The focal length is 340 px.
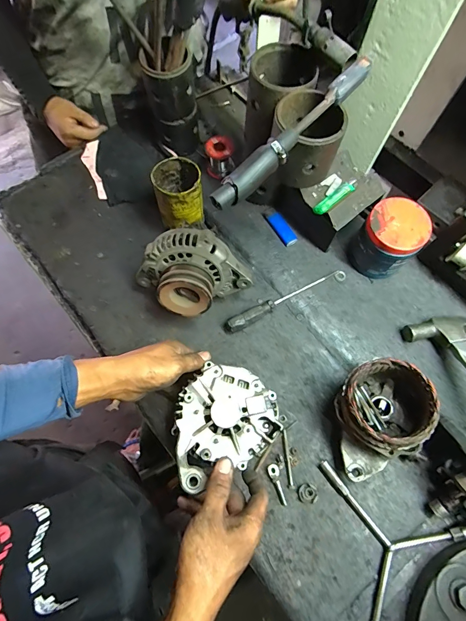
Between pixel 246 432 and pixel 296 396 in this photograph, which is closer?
pixel 246 432

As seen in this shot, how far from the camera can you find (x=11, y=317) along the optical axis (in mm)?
1577

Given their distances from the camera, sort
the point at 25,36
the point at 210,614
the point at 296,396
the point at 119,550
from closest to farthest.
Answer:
the point at 210,614, the point at 119,550, the point at 296,396, the point at 25,36

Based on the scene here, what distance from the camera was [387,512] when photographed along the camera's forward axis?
47.6cm

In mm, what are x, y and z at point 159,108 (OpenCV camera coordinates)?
(-126, -347, 588)

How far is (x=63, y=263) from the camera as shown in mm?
613

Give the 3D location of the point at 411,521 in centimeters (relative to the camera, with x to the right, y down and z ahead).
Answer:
(24.7, 29.2, 47.4)

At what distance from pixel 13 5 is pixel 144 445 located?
944 millimetres

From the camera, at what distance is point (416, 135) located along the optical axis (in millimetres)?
982

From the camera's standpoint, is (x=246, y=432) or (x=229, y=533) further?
(x=246, y=432)

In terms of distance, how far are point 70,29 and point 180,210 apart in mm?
360

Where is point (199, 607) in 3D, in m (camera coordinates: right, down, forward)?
(-0.029, 0.259, 0.298)

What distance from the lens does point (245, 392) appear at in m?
0.42

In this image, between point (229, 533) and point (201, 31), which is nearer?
point (229, 533)

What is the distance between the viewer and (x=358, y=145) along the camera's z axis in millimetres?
782

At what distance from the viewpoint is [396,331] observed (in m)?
0.57

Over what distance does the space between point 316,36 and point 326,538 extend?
0.65m

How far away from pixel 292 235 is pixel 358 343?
0.22 m

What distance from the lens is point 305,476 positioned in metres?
0.49

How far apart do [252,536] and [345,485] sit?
0.20m

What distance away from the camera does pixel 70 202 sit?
65.2 cm

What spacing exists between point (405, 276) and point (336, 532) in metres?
0.42

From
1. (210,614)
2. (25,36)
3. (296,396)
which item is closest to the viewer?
(210,614)
